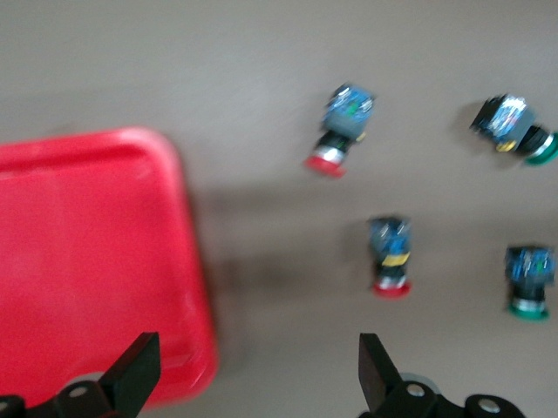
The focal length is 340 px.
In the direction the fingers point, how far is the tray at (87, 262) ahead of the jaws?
Roughly 16.4 centimetres
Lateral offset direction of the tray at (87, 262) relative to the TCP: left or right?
Left
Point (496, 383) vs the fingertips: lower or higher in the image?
Lower
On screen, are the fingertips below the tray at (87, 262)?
Yes
